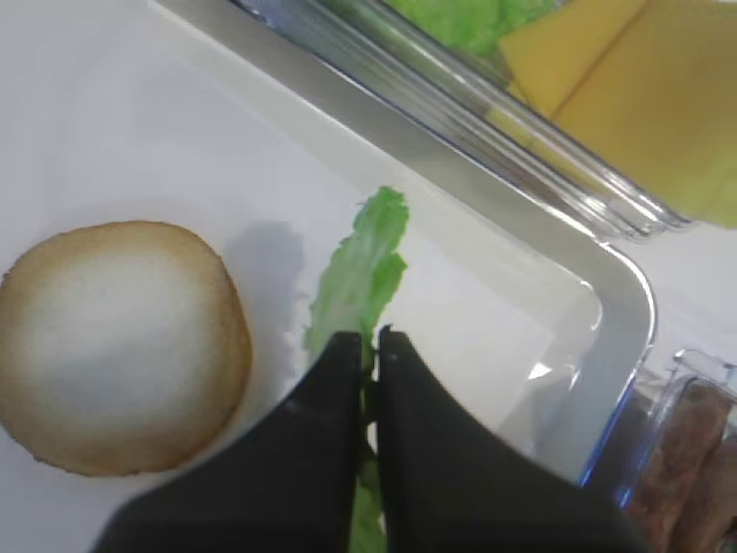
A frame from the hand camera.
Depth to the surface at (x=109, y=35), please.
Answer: About 24.5 cm.
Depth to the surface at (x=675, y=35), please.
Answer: About 23.4 cm.
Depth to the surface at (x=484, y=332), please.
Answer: About 25.2 cm.
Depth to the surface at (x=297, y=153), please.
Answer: About 25.0 cm.
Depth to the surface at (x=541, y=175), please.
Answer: About 22.6 cm.
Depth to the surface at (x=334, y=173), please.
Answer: About 25.2 cm.
